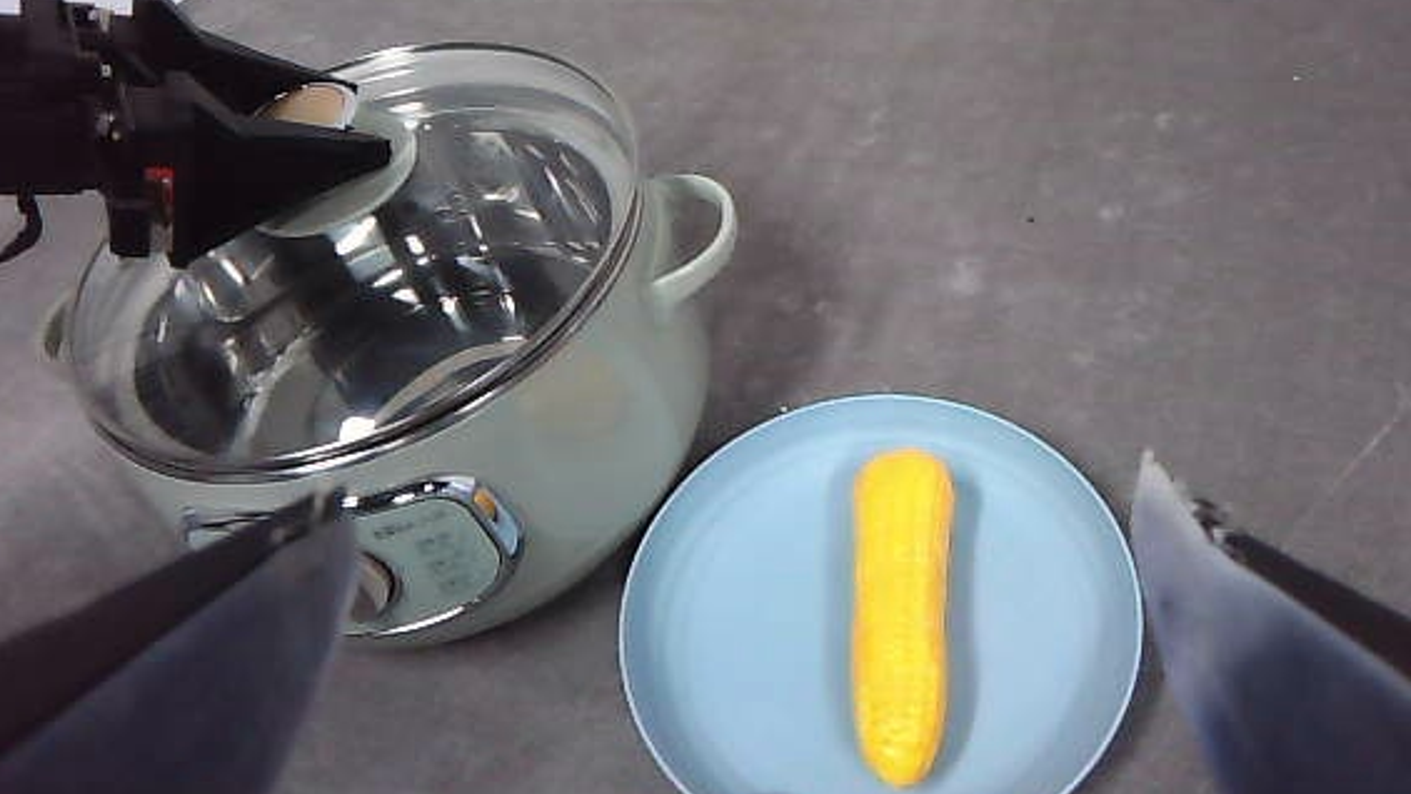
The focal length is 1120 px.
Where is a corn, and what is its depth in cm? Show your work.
Position in the image: (905, 612)
Edge pixels: (898, 787), (903, 448)
Span in pixels = √((903 - 898)² + (787 - 448)²) = 339 px
Actual span ≈ 13.0 cm
Depth = focal length · actual span / span in pixels = 1120 · 13.0 / 339 = 42.9 cm
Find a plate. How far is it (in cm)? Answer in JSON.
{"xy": [712, 637], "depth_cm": 45.4}
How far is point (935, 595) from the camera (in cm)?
41.9
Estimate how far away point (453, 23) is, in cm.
87.6
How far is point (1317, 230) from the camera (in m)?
0.559
